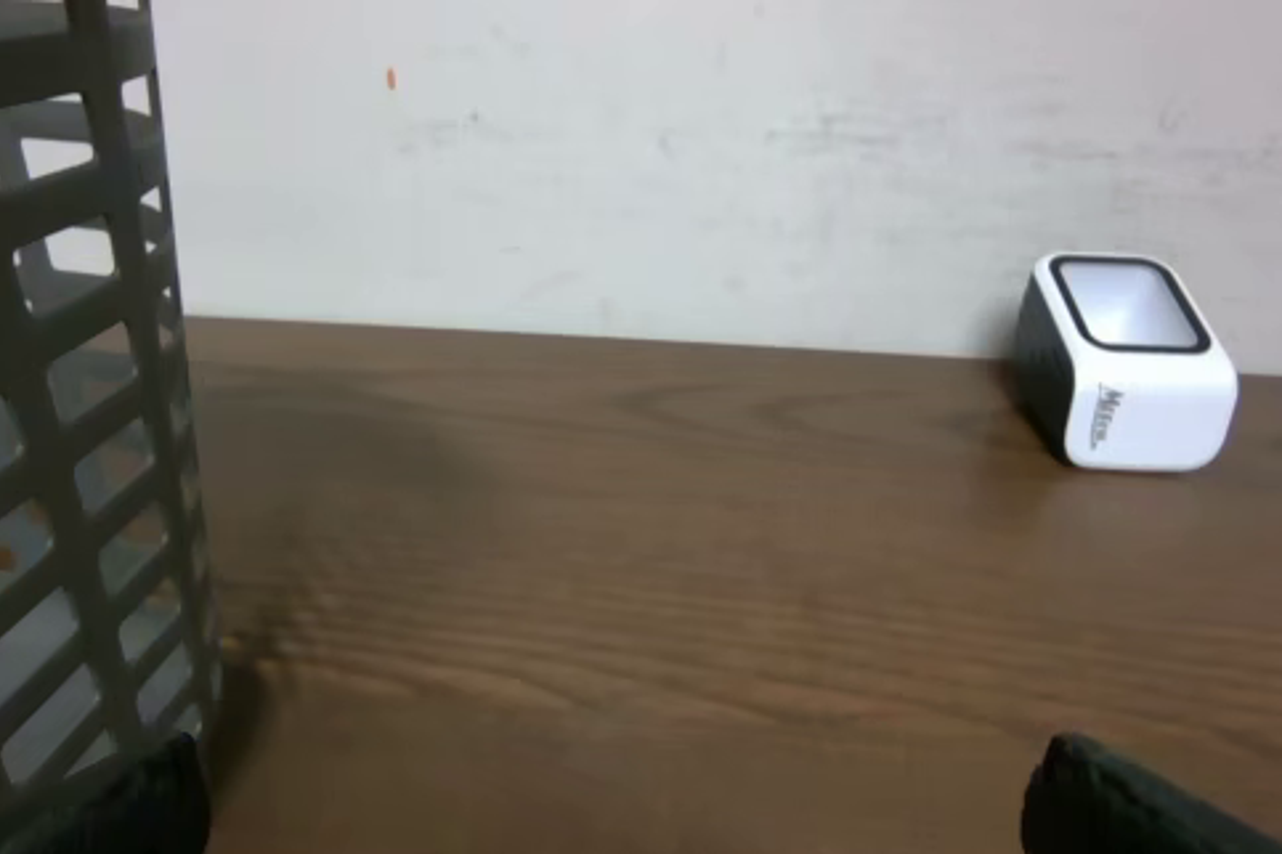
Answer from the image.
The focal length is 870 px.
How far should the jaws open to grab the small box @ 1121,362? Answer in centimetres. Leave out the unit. 11.8
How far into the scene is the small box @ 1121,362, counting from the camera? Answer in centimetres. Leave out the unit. 43.9
